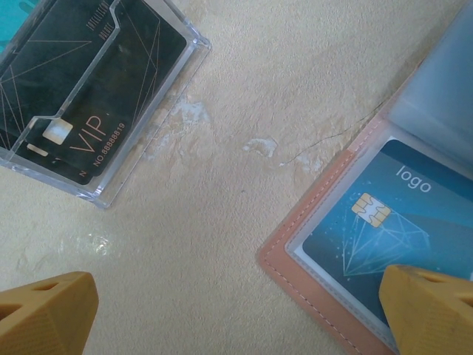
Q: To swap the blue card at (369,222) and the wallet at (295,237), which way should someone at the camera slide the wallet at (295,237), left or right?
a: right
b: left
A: a
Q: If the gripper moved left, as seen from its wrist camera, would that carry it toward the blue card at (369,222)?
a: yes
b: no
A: b
